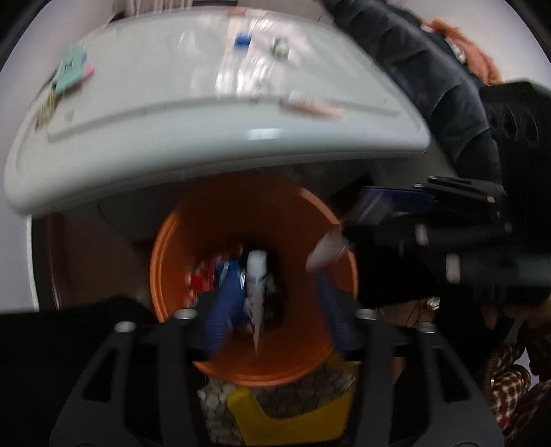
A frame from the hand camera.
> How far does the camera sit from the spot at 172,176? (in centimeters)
14.6 centimeters.
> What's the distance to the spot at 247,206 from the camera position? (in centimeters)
29.3 centimeters.
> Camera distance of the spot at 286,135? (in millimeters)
178 millimeters.
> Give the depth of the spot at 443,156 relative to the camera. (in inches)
13.3 inches.
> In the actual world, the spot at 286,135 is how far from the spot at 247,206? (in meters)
0.136 meters.
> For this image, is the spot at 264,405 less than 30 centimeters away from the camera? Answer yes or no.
No.
